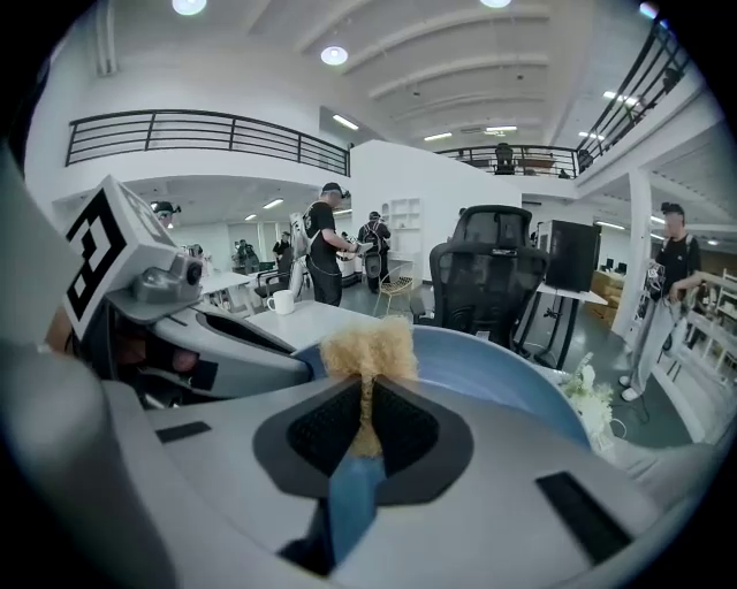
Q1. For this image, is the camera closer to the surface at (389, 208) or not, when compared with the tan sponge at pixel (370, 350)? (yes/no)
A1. No.

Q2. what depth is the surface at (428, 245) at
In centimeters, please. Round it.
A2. ~335 cm.

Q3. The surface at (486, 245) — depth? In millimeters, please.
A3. ~535 mm.

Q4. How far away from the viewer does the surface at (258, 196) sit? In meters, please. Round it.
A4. ~3.49 m.

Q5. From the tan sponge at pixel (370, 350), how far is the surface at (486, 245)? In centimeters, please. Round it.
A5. ~63 cm.

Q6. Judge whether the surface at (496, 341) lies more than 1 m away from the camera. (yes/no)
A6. No.

